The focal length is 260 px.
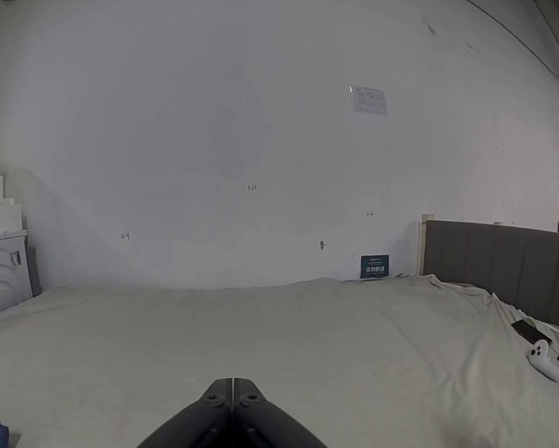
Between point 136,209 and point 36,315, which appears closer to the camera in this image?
point 36,315

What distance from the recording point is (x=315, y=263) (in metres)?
1.277

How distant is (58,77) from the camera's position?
3.318 ft

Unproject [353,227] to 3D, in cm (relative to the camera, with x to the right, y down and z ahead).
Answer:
(38.6, 1.0, 131.2)

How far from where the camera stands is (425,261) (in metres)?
1.254

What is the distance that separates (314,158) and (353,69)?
0.628m

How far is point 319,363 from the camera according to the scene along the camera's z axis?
1.617 ft

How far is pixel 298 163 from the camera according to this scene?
1.260 meters

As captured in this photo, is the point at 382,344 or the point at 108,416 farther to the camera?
the point at 382,344

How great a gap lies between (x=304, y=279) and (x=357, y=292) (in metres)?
0.333

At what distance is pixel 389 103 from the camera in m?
1.349

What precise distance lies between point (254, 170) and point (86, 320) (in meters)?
0.959

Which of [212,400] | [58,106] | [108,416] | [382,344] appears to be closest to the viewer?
[212,400]

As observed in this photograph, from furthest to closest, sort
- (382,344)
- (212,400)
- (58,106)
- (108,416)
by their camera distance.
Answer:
1. (58,106)
2. (382,344)
3. (108,416)
4. (212,400)

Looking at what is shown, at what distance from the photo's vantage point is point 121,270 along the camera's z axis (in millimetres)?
1108

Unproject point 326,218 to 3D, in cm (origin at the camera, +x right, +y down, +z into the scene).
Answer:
(23.4, -3.3, 128.5)

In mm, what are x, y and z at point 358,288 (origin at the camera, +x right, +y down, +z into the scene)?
(350, 265, 1072)

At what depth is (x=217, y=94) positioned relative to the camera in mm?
1188

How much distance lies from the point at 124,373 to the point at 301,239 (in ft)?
3.258

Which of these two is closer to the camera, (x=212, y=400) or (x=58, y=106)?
(x=212, y=400)

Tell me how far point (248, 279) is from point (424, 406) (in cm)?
98.2

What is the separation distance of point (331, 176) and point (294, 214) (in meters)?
0.276

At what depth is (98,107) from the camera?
1075 mm
